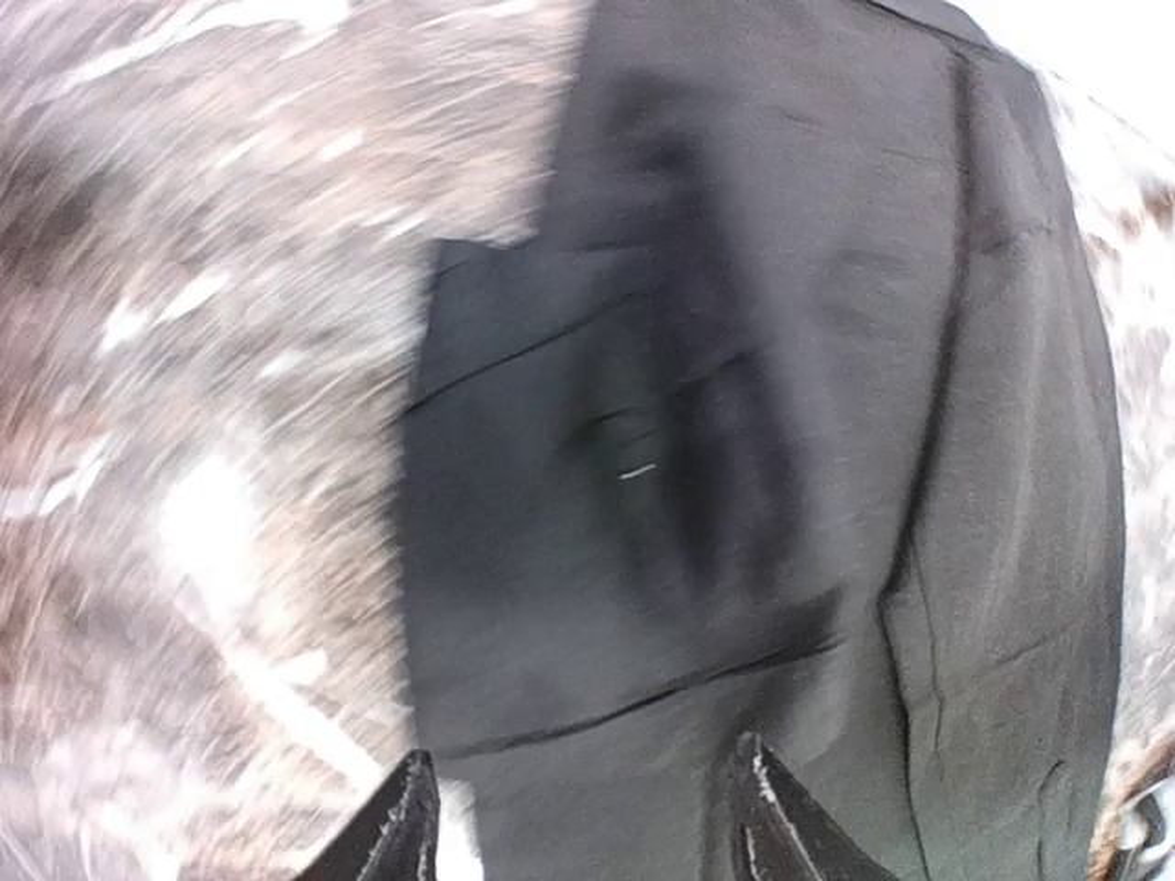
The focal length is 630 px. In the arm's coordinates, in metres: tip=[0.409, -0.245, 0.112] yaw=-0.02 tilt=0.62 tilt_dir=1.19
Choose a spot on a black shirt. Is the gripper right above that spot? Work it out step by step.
Black shirt: at (882, 461)
Spot straight below the gripper: (512, 674)
Offset right in the picture ≈ 0.139 m
Offset up in the picture ≈ 0.064 m
Picture right, in the arm's axes = (cos(yaw), sin(yaw)) = (cos(-0.02), sin(-0.02)) = (1.000, -0.020)
Picture up, in the arm's axes = (-sin(yaw), cos(yaw)) = (0.020, 1.000)
Move = offset right × picture right + offset up × picture up = 0.139 × (1.000, -0.020) + 0.064 × (0.020, 1.000) = (0.140, 0.061) m
New position = tip + move = (0.409, -0.245) + (0.140, 0.061) = (0.549, -0.184) m
Distance to move = √(0.140² + 0.061²) = 0.153 m
Lined up (within 0.02 m)? 0.153 ≥ 0.02, so no
